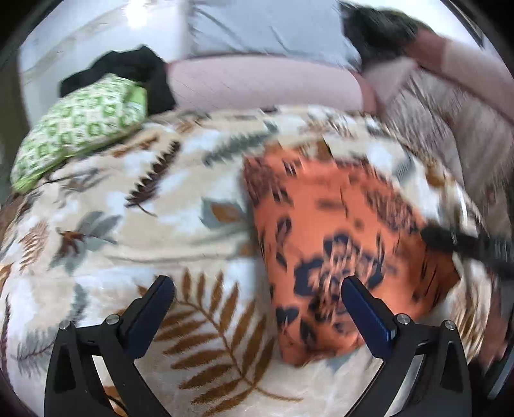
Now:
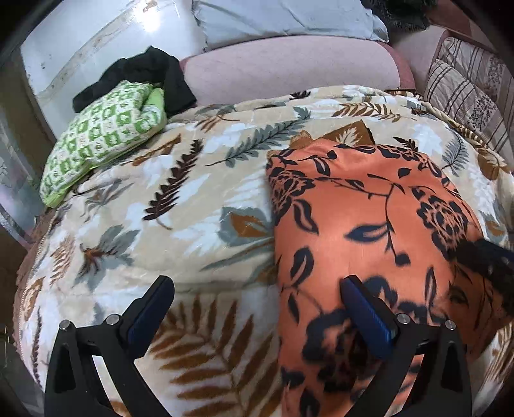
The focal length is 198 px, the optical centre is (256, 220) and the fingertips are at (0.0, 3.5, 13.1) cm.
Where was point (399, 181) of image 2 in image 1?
[354, 186]
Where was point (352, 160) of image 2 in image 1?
[314, 168]
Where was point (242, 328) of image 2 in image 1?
[229, 295]
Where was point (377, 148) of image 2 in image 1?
[335, 160]
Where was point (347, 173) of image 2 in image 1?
[310, 178]
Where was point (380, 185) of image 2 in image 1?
[338, 188]
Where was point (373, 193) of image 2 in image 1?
[333, 194]
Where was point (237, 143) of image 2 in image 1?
[213, 147]
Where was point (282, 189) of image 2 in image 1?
[259, 185]
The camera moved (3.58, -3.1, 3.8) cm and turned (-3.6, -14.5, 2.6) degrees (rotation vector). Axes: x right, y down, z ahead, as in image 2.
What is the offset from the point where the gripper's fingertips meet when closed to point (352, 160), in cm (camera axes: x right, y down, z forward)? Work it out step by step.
Same point in image 1: (314, 168)
Lens distortion: too large to triangulate
Depth by eye ≈ 19.5 cm
Right of the camera ≈ 10.8 cm
Down from the camera ≈ -6.7 cm
From the fingertips = (right, down, depth) - fingertips = (10.8, -6.7, 19.5) - (0.0, 3.5, 13.1) = (10.8, -10.2, 6.4) cm
Between the fingers? no
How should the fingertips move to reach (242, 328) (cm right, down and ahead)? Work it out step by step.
Same point in image 1: (229, 295)
Lens distortion: too large to triangulate
Depth by eye ≈ 15.1 cm
Right of the camera ≈ -1.2 cm
Down from the camera ≈ 9.3 cm
From the fingertips = (right, down, depth) - fingertips = (-1.2, 9.3, 15.1) - (0.0, 3.5, 13.1) = (-1.2, 5.8, 2.0) cm
Between the fingers? no
